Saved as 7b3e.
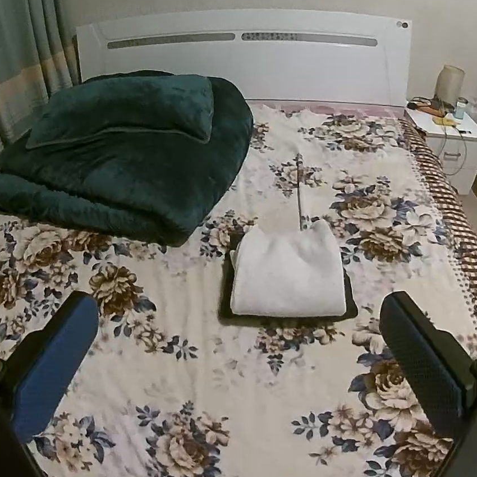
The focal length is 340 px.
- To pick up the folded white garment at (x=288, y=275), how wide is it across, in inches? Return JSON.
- {"answer_in": 9.6}
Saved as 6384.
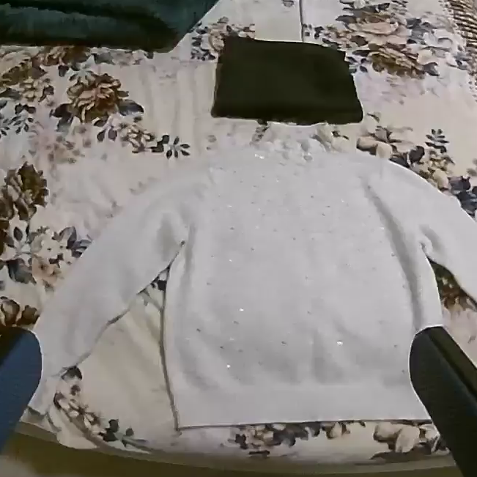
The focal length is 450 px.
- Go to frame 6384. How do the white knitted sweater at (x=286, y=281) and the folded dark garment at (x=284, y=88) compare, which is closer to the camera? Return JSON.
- {"answer": "white knitted sweater"}
